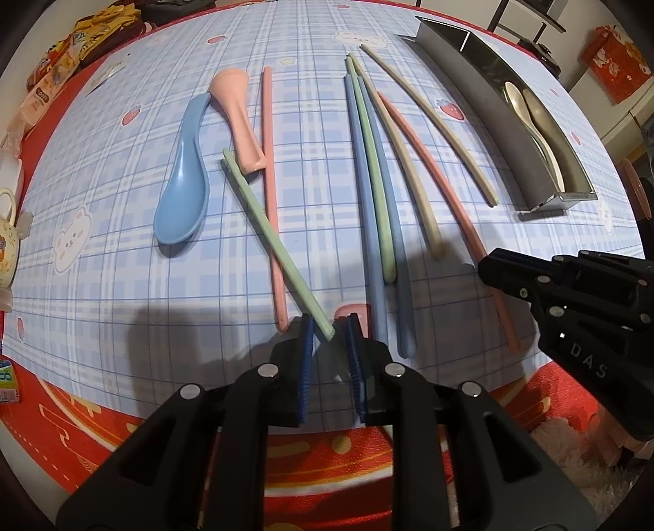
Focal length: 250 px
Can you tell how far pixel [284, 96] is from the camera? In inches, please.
Pixel [284, 96] sits about 6.9 inches away.
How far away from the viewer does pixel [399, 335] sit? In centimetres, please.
Pixel [399, 335] sits about 13.1 centimetres away.
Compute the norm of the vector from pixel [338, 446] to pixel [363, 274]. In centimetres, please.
Best guess: 10.0 centimetres.
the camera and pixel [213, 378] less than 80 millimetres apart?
no
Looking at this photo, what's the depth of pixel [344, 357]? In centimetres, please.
It's roughly 12.7 centimetres from the lens.
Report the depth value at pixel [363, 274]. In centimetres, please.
I'd estimate 14.0 centimetres.
